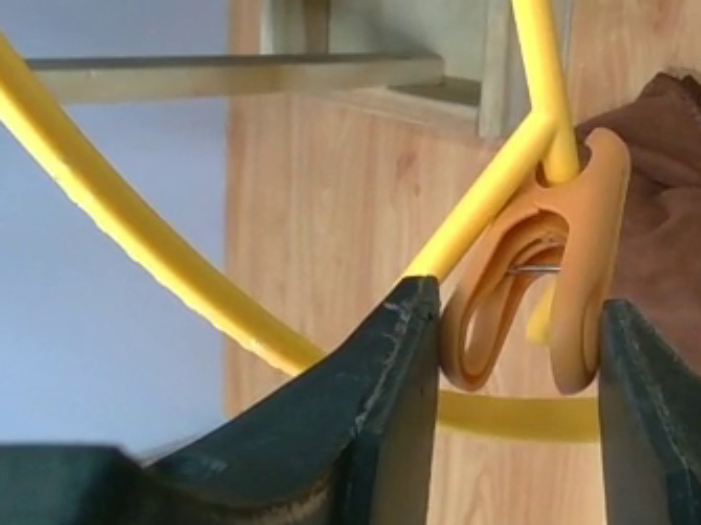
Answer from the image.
Prompt: Find the distance between the spot at pixel (580,519) and the camera. Round it.
Response: About 54 cm

Prompt: The spot at pixel (450,310) or the spot at pixel (266,264): which one is farther away from the camera?
Response: The spot at pixel (266,264)

Prompt: Tell me how far into the scene the spot at pixel (15,408) sits, measured from the camera. Round it.
Response: About 78 cm

Prompt: How far is the spot at pixel (15,408) to the spot at pixel (450,310)? Round it.
Response: About 69 cm

